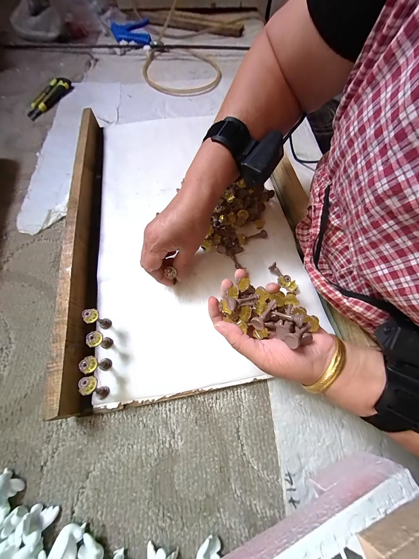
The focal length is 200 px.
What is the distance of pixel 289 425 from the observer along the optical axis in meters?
0.26

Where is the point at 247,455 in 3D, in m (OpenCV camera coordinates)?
(0.047, 0.214, 0.245)

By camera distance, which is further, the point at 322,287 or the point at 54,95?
the point at 54,95

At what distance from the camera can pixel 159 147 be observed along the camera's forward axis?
0.47m

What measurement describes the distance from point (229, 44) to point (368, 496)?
115.3 centimetres

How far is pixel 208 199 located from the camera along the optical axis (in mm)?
250

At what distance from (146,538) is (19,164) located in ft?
2.22

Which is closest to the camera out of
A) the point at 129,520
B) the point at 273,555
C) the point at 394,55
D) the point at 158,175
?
the point at 394,55

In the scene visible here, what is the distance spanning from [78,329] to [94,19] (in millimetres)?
1148

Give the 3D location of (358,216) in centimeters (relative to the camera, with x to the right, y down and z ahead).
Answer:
(12.6, -5.3, 16.9)

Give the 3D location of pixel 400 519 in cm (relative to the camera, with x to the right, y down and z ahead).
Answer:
(16.2, 20.4, 17.1)

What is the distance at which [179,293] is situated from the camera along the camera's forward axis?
1.035 ft

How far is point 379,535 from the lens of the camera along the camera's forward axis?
0.16 metres

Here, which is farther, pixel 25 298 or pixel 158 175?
pixel 158 175

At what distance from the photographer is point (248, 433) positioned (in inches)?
9.97

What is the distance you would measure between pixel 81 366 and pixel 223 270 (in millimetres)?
226

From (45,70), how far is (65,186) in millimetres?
541

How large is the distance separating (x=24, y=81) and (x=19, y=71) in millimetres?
67

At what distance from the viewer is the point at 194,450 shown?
0.24m

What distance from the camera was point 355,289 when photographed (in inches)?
9.46

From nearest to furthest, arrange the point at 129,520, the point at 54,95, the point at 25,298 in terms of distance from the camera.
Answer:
the point at 129,520
the point at 25,298
the point at 54,95

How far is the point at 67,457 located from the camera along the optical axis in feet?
0.78

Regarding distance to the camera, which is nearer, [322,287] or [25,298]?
[322,287]
